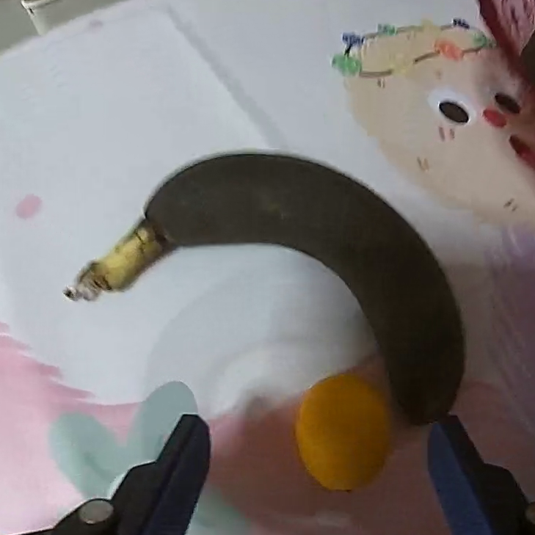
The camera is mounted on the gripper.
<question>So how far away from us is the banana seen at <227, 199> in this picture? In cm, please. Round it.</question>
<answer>The camera is 15 cm from the banana seen at <227, 199>.</answer>
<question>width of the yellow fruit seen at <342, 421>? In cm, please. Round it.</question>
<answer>That'd be about 3 cm.</answer>
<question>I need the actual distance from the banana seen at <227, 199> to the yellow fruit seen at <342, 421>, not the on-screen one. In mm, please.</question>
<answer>My estimate is 83 mm.</answer>
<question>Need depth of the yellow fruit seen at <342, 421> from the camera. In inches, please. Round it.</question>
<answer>Close to 5 in.</answer>
